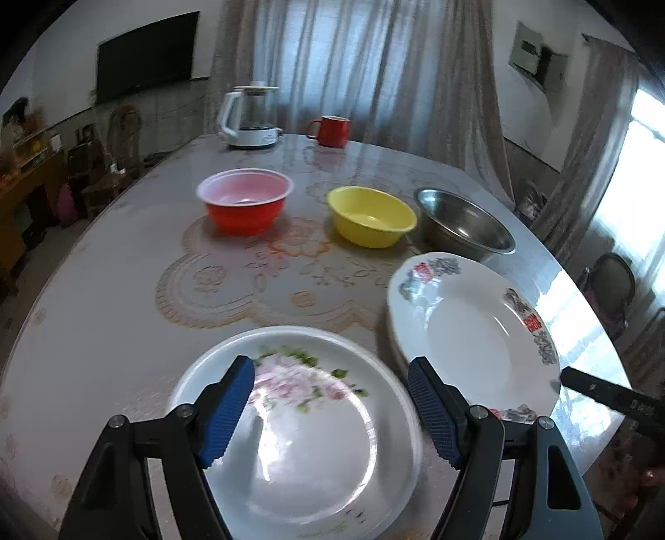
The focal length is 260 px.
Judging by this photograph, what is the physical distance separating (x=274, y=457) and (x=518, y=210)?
2899 millimetres

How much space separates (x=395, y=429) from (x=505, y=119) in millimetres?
2709

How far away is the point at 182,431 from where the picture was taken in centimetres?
6.0

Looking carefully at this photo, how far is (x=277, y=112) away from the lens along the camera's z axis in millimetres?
1443

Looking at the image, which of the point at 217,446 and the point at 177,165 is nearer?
the point at 217,446

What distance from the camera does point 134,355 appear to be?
15.8 centimetres

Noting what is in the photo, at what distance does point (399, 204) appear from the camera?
1.092 feet

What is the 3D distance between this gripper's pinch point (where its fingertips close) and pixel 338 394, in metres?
0.053

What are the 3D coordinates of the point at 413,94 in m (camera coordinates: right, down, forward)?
(0.582, -1.364, 1.317)

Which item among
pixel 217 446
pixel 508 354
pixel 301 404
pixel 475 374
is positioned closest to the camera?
pixel 217 446

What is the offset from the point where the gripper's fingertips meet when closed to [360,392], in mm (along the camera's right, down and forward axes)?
(22, 36, 37)

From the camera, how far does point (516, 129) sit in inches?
63.00

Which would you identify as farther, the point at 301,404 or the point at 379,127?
the point at 379,127

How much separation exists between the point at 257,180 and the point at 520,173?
282.4 centimetres

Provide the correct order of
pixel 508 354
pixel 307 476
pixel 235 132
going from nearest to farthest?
1. pixel 307 476
2. pixel 508 354
3. pixel 235 132

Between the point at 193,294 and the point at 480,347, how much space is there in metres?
0.285

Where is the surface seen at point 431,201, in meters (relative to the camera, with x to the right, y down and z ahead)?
(0.158, -0.139, 0.361)

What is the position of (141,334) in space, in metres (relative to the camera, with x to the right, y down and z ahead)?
(-0.161, 0.038, 0.173)

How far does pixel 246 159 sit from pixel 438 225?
42.6 centimetres

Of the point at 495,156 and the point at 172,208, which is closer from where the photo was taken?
the point at 172,208

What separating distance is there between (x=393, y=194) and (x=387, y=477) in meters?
0.457

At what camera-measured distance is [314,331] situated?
0.176 metres

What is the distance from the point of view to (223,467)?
118 millimetres

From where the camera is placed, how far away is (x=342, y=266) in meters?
0.276

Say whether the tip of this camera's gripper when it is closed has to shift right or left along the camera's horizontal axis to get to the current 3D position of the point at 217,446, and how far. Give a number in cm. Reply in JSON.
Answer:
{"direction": "left", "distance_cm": 3.7}

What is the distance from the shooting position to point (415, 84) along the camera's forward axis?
49.68 inches

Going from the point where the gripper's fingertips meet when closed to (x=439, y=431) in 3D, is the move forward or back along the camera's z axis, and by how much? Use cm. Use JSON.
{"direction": "back", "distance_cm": 5.7}
